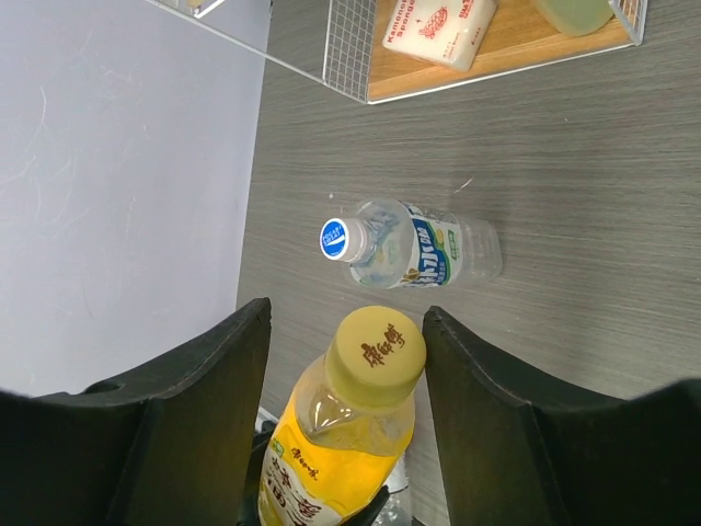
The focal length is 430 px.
[request] Could you estimate how far the spot at (646, 186) is from the camera, in centimetres? Reply in plain English.
[reply] The depth is 33.6 cm.
[request] The spot at (255, 68) or the spot at (514, 483), which one's closer? Reply in plain English.
[reply] Pretty sure it's the spot at (514, 483).
[request] What's the spatial distance between the spot at (255, 68) and the spot at (514, 483), in centimetres? Reply in plain English.
[reply] Approximately 83.5 cm.
[request] depth from camera for the spot at (314, 27)
In centimetres, please. Reply in plain English.
[reply] Roughly 64.0 cm from the viewpoint.
[request] how far is the spot at (646, 186) from the spot at (259, 216) in real life
In centimetres, please. Reply in plain English.
[reply] Around 55.4 cm, point to point.
[request] How far back is the spot at (25, 39) relative to the spot at (644, 59), as seen by the camera, in centimetres? Reply in plain English.
[reply] That's about 22.0 cm.
